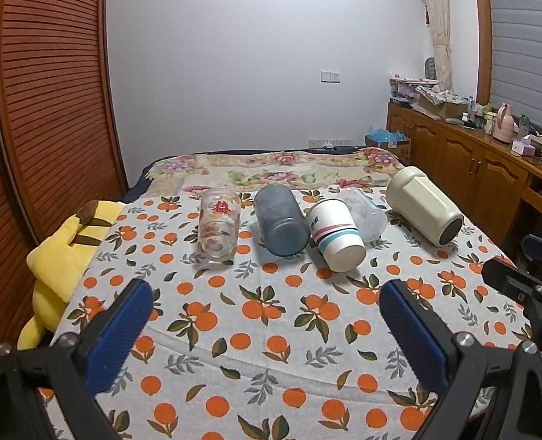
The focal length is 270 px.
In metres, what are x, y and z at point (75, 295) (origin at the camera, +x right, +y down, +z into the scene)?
(-0.257, 0.105, 0.279)

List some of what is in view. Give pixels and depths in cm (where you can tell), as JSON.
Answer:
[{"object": "yellow plush toy", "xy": [63, 259], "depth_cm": 43.6}, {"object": "cream mug", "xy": [424, 205], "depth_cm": 38.0}, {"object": "clear plastic cup", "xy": [368, 212]}, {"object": "floral blanket", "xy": [279, 169], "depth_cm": 135.5}, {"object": "wooden sideboard", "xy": [468, 158], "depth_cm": 134.2}, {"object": "printed clear glass", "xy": [218, 226]}]

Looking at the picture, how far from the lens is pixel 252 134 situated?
2.239 m

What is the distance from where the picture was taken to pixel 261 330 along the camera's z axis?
27.1cm

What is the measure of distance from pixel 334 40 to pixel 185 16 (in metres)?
1.244

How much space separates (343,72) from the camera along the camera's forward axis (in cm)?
201.9

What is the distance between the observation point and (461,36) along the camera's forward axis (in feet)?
4.593

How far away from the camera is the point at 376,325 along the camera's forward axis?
272 millimetres

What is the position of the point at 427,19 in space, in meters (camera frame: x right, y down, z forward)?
(1.502, -1.857, 1.680)

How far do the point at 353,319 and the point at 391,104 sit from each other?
2430mm

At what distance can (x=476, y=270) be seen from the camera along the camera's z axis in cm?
32.9

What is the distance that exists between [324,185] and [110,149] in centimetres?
104.9

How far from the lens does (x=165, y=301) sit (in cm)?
29.7

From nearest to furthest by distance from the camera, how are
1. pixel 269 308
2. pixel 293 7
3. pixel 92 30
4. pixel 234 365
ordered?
pixel 234 365
pixel 269 308
pixel 92 30
pixel 293 7

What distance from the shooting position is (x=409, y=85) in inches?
71.56

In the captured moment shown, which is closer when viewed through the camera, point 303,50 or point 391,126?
point 303,50

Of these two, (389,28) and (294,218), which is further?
(389,28)

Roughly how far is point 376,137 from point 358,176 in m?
0.936
